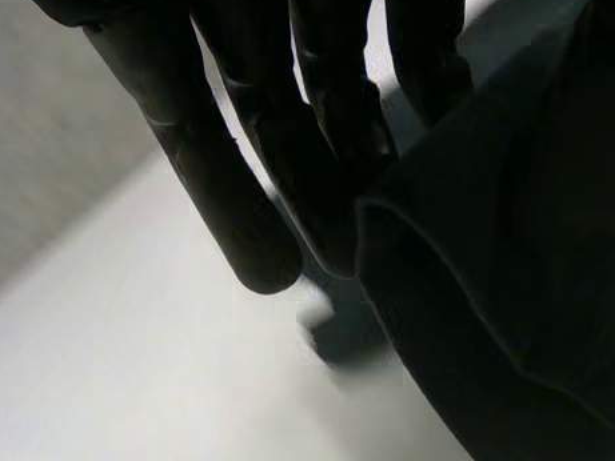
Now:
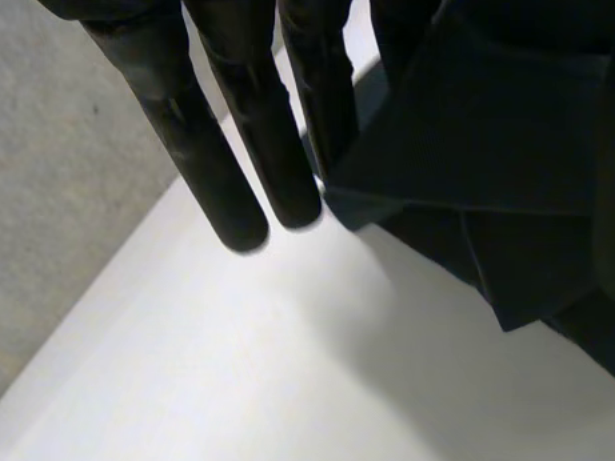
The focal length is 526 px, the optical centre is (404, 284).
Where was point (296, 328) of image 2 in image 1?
[194, 323]
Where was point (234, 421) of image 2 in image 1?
[143, 378]
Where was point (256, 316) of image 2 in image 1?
[169, 311]
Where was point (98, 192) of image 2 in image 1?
[52, 189]
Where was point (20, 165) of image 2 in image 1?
out of view
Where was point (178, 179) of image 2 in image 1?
[123, 187]
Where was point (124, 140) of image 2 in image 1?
[81, 150]
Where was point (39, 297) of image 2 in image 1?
out of view
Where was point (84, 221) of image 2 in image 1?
[36, 211]
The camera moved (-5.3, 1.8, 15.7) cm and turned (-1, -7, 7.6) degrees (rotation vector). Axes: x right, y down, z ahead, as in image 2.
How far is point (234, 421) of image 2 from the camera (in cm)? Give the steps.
Same point in image 1: (143, 378)
Lens distortion: small
Corrected for the turn = (143, 378) rotated by (1, 7, -7.6) degrees = (232, 392)
Disparity in y = 392 − 421 = -29 px
Pixels from centre = 392 − 284 = 108 px
Depth = (focal length × move down − pixels from centre × move ahead) / disparity = (526 × 1.8 − 108 × 15.7) / (-29) = (946.8 − 1695.6) / (-29) = -748.8 / (-29) = 25.8 cm
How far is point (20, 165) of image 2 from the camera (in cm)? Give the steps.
Same point in image 1: out of view, so can't triangulate
Depth by eye ≈ 50.3 cm
